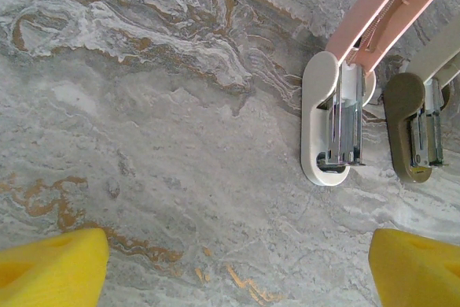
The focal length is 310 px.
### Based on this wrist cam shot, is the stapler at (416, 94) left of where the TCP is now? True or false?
False

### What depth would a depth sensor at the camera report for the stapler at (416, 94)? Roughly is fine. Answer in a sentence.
Its depth is about 17 centimetres.

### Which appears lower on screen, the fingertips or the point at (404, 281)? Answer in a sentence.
In the 2D image, the point at (404, 281) appears lower than the fingertips.

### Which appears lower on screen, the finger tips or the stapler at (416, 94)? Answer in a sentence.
In the picture, the finger tips appear lower than the stapler at (416, 94).

